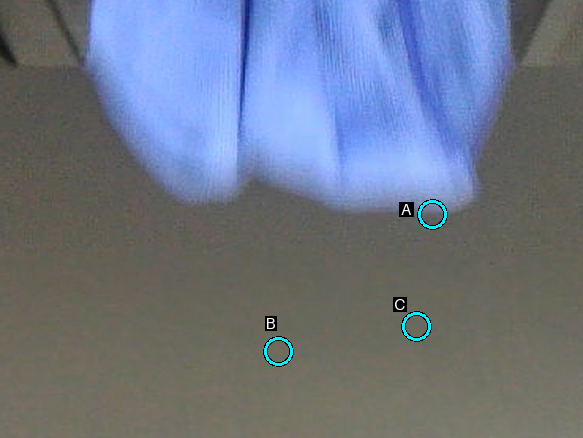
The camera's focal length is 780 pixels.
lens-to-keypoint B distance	363 millimeters
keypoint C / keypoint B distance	64 millimeters
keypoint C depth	356 millimeters
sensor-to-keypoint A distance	321 millimeters
